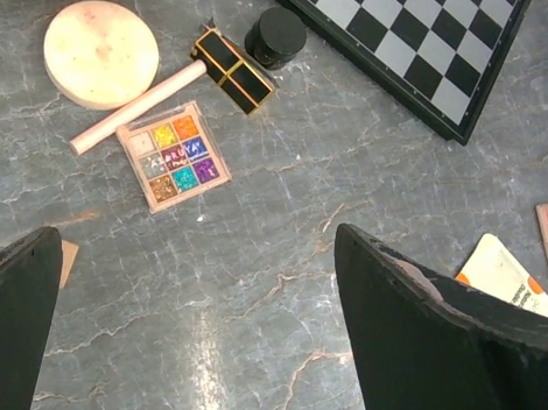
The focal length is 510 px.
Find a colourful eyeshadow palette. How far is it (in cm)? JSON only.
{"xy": [176, 155], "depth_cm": 39.4}
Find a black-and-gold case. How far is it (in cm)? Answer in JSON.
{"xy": [231, 85], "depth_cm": 41.7}
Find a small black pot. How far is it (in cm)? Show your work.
Position in the image: (275, 37)
Edge pixels: (256, 61), (295, 15)
Size in pixels = √((295 − 256)² + (61 − 15)²) = 60 px
Physical size ≈ 5.1 cm
Distance = focal length × physical size ÷ size in pixels = 510 × 5.1 ÷ 60 = 43.4 cm
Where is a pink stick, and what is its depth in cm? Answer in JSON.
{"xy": [138, 107], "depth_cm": 39.2}
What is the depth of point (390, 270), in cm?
10.5
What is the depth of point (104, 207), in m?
0.375
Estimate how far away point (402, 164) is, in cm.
46.9
